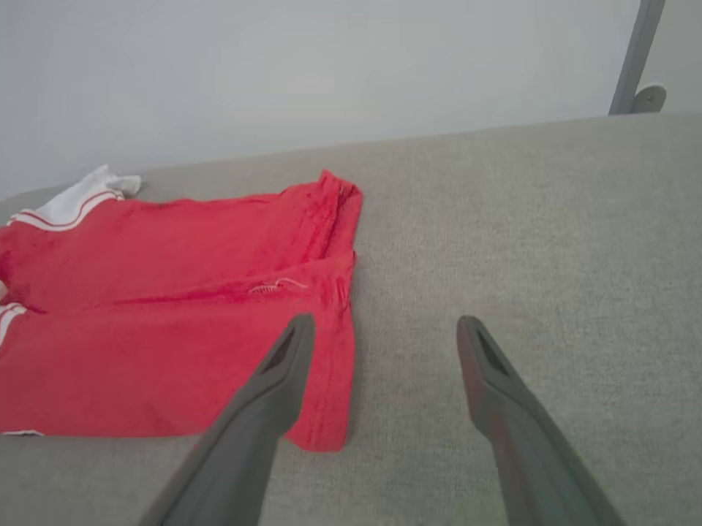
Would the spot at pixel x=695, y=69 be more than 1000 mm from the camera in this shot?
no
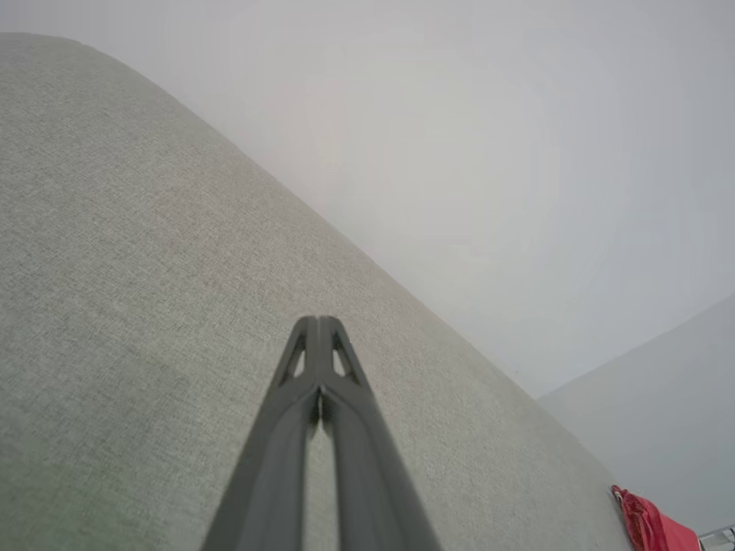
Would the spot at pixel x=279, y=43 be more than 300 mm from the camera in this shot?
yes
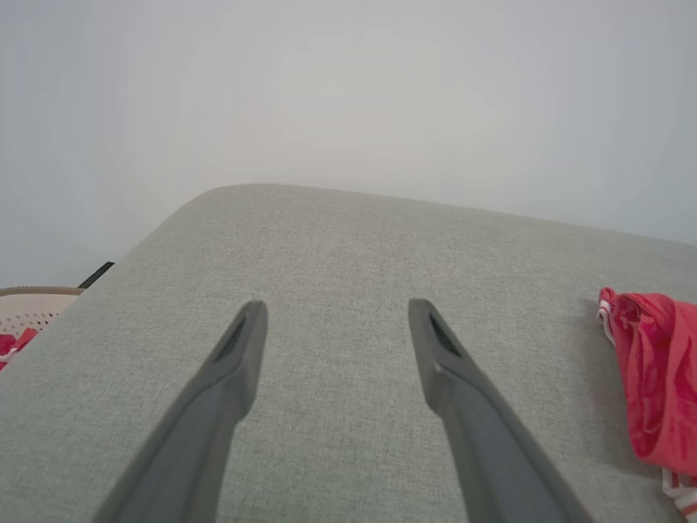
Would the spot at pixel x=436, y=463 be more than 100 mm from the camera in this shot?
yes
